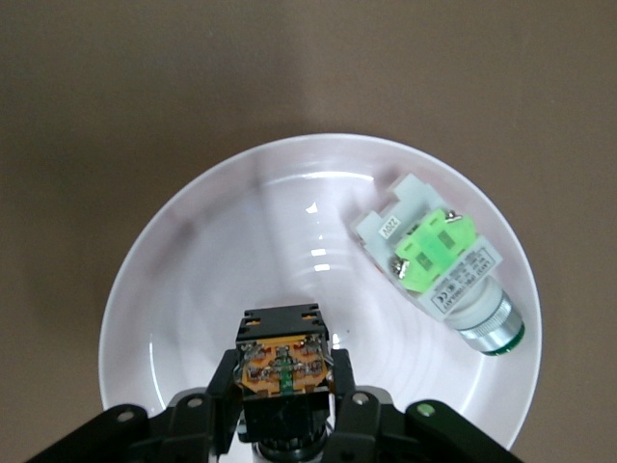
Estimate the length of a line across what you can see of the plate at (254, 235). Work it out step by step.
Actual size ≈ 17.0 cm
Edges: (123, 263), (538, 300)
Size in the image = sqrt((538 - 123)^2 + (300 - 263)^2) = 417 px
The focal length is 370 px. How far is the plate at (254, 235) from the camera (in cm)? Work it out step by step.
Distance = focal length * actual size / size in the image = 370 * 17.0 / 417 = 15.1 cm
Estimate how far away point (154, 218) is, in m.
0.14
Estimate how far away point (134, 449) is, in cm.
10.3
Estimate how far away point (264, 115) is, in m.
0.15
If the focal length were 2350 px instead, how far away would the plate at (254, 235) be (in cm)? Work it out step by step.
Distance = focal length * actual size / size in the image = 2350 * 17.0 / 417 = 95.8 cm
